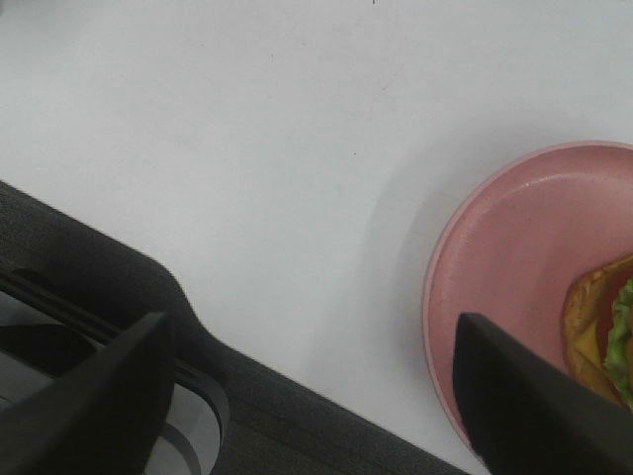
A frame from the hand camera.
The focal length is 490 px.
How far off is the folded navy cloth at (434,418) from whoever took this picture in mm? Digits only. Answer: Folded navy cloth not visible
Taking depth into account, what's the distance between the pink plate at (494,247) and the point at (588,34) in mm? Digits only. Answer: 163
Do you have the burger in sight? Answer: Yes
